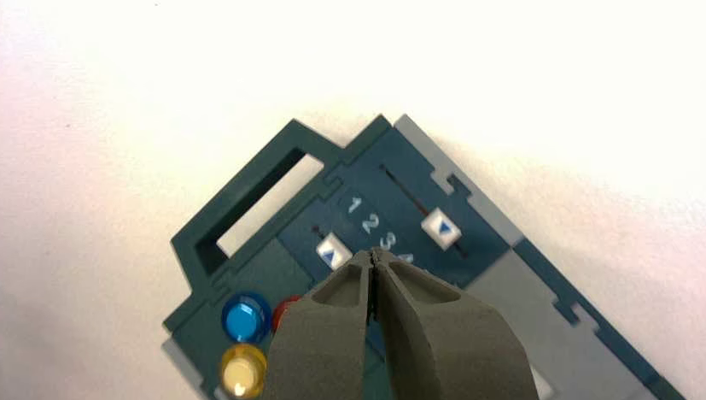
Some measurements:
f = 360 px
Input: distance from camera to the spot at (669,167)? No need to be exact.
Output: 28 cm
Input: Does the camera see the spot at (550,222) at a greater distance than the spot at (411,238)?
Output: yes
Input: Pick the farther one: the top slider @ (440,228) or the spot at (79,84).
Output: the spot at (79,84)
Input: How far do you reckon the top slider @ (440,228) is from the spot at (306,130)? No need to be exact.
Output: 10 cm
